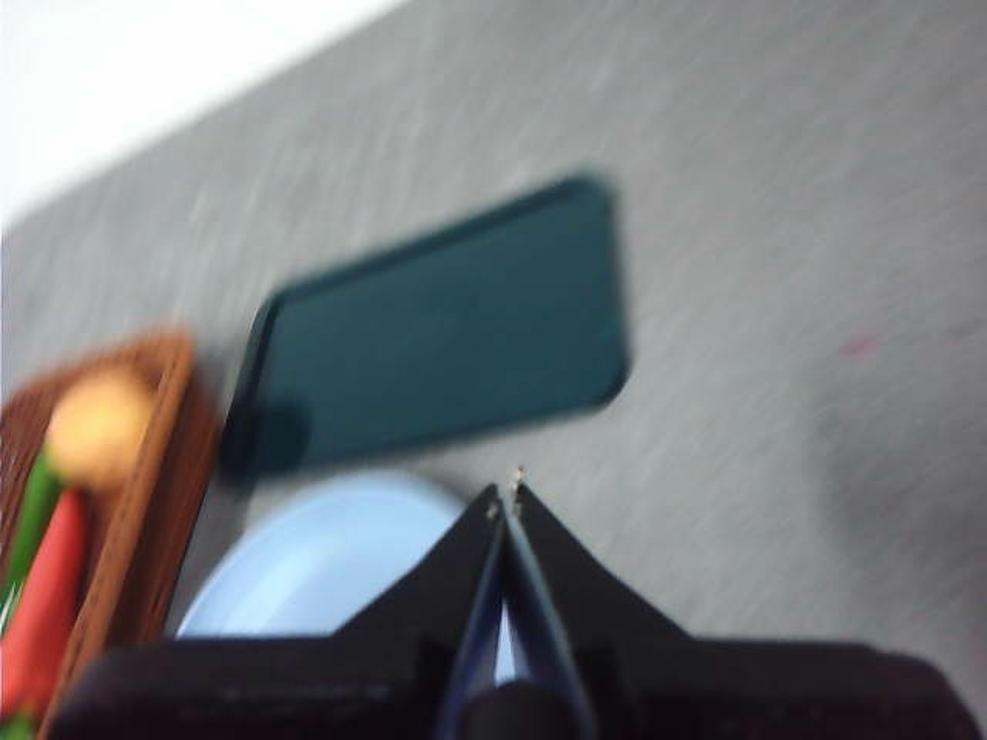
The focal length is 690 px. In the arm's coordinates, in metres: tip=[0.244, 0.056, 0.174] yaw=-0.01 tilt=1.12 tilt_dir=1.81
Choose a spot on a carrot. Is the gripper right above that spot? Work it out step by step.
Carrot: pixel (33, 646)
Where the gripper would land: (725, 731)
Gap right in the picture ≈ -0.357 m
Gap up in the picture ≈ 0.066 m
Picture right, in the arm's axes = (cos(yaw), sin(yaw)) = (cos(-0.01), sin(-0.01)) = (1.000, -0.010)
Picture up, in the arm's axes = (-sin(yaw), cos(yaw)) = (0.010, 1.000)
Move = gap right × picture right + gap up × picture up = -0.357 × (1.000, -0.010) + 0.066 × (0.010, 1.000) = (-0.356, 0.070) m
Target = tip + move = (0.244, 0.056) + (-0.356, 0.070) = (-0.112, 0.126) m
Distance to move = √((-0.356)² + 0.070²) = 0.363 m
Lined up (within 0.02 m)? 0.363 ≥ 0.02, so no
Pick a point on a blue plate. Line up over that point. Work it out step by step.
Blue plate: pixel (330, 551)
Where the gripper would land: (725, 731)
Gap right in the picture ≈ -0.179 m
Gap up in the picture ≈ 0.097 m
Picture right, in the arm's axes = (cos(yaw), sin(yaw)) = (cos(-0.01), sin(-0.01)) = (1.000, -0.010)
Picture up, in the arm's axes = (-sin(yaw), cos(yaw)) = (0.010, 1.000)
Move = gap right × picture right + gap up × picture up = -0.179 × (1.000, -0.010) + 0.097 × (0.010, 1.000) = (-0.178, 0.099) m
Target = tip + move = (0.244, 0.056) + (-0.178, 0.099) = (0.066, 0.155) m
Distance to move = √((-0.178)² + 0.099²) = 0.204 m
Lined up before moving (within 0.02 m)? 0.204 ≥ 0.02, so no
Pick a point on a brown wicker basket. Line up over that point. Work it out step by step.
Brown wicker basket: pixel (142, 523)
Where the gripper would land: (725, 731)
Gap right in the picture ≈ -0.269 m
Gap up in the picture ≈ 0.112 m
Picture right, in the arm's axes = (cos(yaw), sin(yaw)) = (cos(-0.01), sin(-0.01)) = (1.000, -0.010)
Picture up, in the arm's axes = (-sin(yaw), cos(yaw)) = (0.010, 1.000)
Move = gap right × picture right + gap up × picture up = -0.269 × (1.000, -0.010) + 0.112 × (0.010, 1.000) = (-0.268, 0.115) m
Target = tip + move = (0.244, 0.056) + (-0.268, 0.115) = (-0.024, 0.171) m
Distance to move = √((-0.268)² + 0.115²) = 0.292 m
Lined up before moving (within 0.02 m)? 0.292 ≥ 0.02, so no
